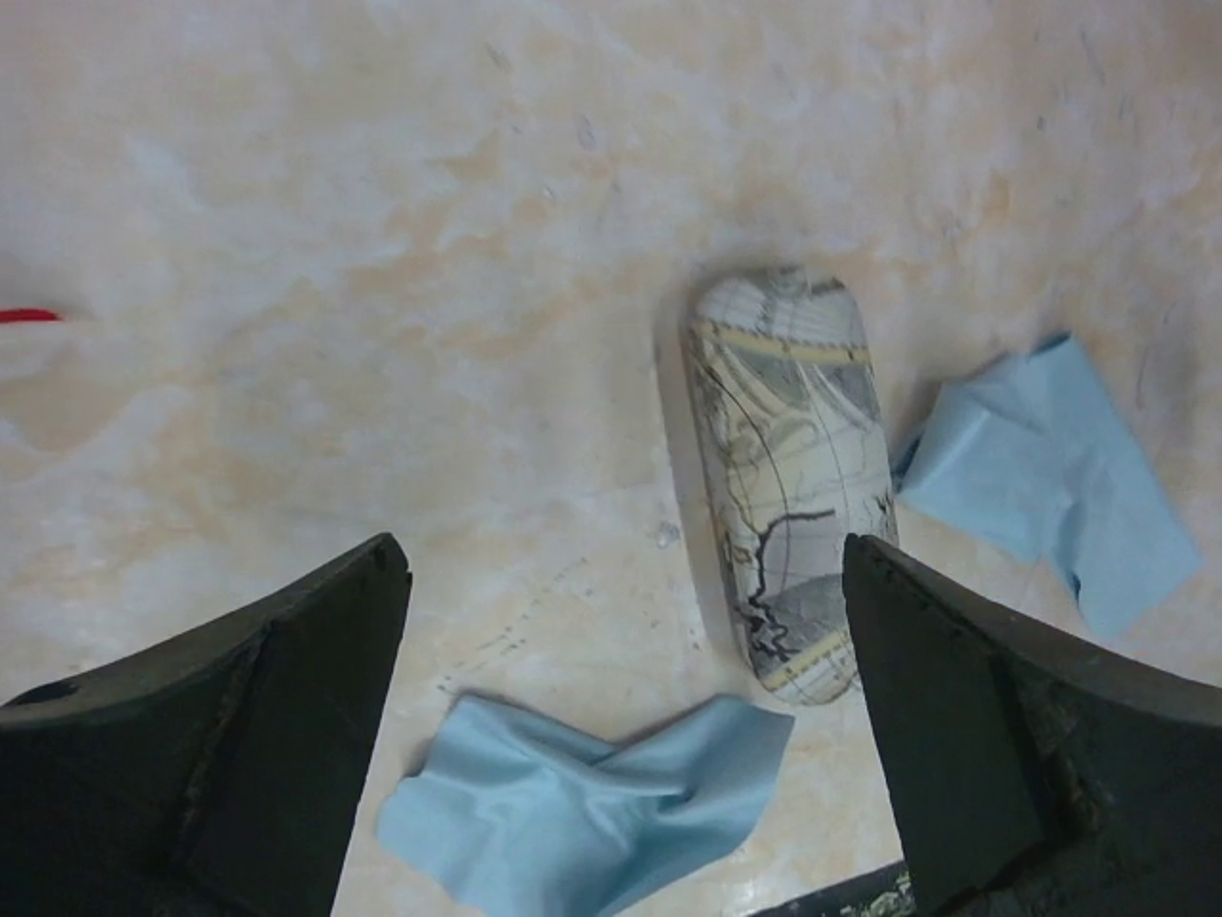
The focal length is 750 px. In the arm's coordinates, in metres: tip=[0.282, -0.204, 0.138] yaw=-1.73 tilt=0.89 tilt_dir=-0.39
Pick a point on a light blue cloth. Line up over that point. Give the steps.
Light blue cloth: pixel (537, 820)
Going straight down, the gripper lands at: (537, 510)
Gap right in the image ~ 0.000 m
Gap up in the image ~ -0.112 m
Image right, in the arm's axes = (cos(yaw), sin(yaw)) = (cos(-1.73), sin(-1.73)) = (-0.159, -0.987)
Image up, in the arm's axes = (-sin(yaw), cos(yaw)) = (0.987, -0.159)
Move = gap right * image right + gap up * image up = 0.000 * (-0.159, -0.987) + (-0.112) * (0.987, -0.159) = (-0.111, 0.018) m
New position = tip + move = (0.282, -0.204) + (-0.111, 0.018) = (0.171, -0.186) m
Length of the move = sqrt((-0.111)**2 + 0.018**2) = 0.112 m
Lined up to begin with (within 0.02 m)? 0.112 >= 0.02, so no
